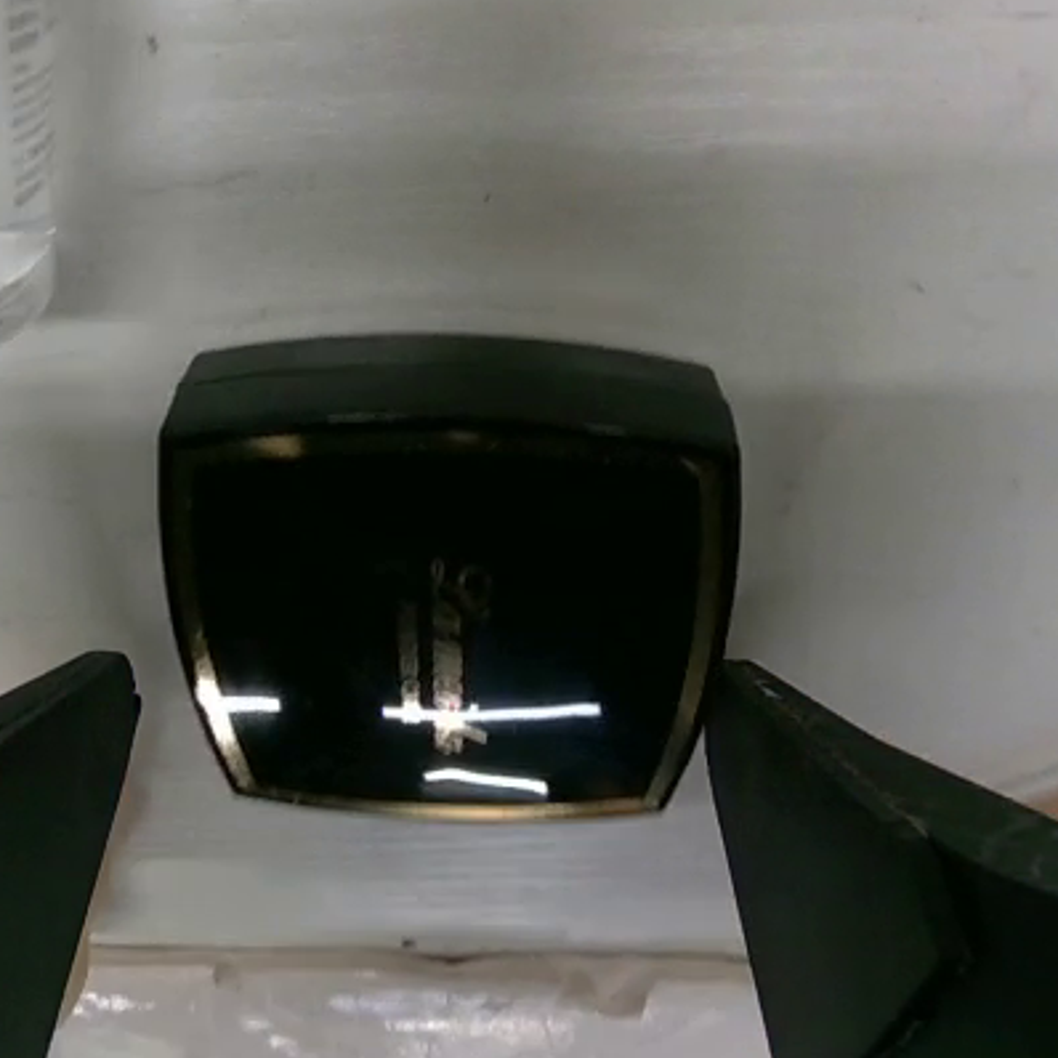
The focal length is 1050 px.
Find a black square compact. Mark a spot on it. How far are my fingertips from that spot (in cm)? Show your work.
Where the fingertips would meet: pixel (412, 680), depth ≈ 14.9 cm
Black square compact: pixel (450, 551), depth ≈ 11.6 cm
Ahead = object depth − fingertip depth = 11.6 − 14.9 = -3.3 cm
Right of the fingertips ≈ 0.5 cm
Down from the fingertips ≈ -1.8 cm
Distance = √(ahead² + right² + down²) = √((-3.3)² + 0.5² + (-1.8)²) = 3.8 cm
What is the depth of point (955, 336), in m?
0.117
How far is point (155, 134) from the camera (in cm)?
10.7
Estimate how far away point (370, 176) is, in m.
0.108
